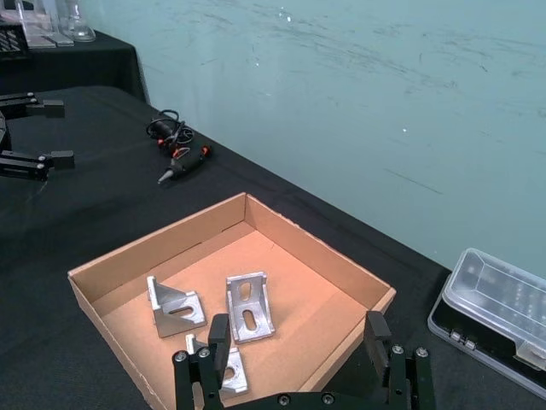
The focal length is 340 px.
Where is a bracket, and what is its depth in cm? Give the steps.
Pixel: (254, 305)
Opposite edges: (244, 275), (254, 339)
Apparent size = √((254 - 244)² + (339 - 275)²) = 65 px
Actual size ≈ 5.4 cm
Distance from the camera = focal length · actual size / apparent size = 340 · 5.4 / 65 = 28.2 cm
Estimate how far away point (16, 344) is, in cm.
25.9
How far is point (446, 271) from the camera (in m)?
0.383
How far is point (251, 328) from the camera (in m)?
0.291
